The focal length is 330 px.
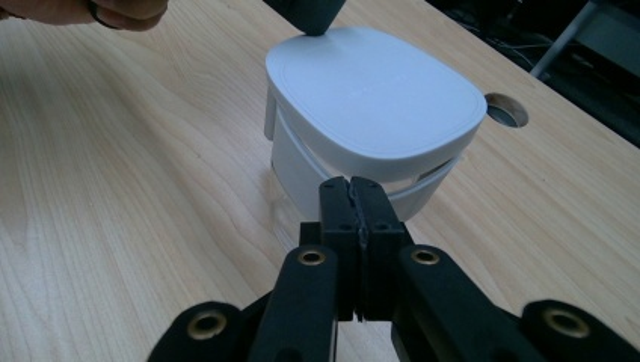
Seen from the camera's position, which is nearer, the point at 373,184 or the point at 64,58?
the point at 373,184

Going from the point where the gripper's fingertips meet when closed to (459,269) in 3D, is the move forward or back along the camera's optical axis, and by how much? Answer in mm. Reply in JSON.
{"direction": "back", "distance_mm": 47}

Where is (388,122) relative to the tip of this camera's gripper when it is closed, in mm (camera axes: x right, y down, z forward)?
(18, -31, 14)

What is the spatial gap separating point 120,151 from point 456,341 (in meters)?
0.247

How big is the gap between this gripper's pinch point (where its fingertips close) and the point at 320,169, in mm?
20

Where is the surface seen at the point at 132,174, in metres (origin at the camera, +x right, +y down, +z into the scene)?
(-0.127, -0.005, 0.222)

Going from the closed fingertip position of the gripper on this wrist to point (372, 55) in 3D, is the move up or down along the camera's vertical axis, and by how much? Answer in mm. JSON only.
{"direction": "up", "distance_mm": 66}

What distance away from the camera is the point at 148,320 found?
0.176m

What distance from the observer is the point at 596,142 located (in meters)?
0.320

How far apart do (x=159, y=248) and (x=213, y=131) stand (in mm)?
98

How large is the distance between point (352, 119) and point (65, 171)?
0.668 ft

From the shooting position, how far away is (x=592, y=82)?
5.071ft

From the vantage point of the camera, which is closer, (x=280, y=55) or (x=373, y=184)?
(x=373, y=184)

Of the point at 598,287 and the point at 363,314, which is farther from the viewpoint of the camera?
the point at 598,287

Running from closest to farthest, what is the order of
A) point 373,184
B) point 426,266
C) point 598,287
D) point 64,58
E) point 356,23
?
point 426,266, point 373,184, point 598,287, point 64,58, point 356,23

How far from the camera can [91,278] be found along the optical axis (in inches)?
7.19

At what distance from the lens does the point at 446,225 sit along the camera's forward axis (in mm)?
240

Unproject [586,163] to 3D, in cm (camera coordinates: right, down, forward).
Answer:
(24.9, -1.7, 30.1)

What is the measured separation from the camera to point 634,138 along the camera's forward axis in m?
1.368

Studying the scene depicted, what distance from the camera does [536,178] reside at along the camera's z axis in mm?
280

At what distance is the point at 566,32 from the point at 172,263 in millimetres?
1611

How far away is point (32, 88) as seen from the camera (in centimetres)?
25.0

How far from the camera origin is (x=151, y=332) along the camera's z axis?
0.173 metres

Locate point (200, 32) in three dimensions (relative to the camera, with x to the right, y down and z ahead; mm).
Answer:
(-116, -147, 319)

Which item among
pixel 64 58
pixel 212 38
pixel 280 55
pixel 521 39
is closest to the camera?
pixel 280 55

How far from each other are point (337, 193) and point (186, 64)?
0.254m
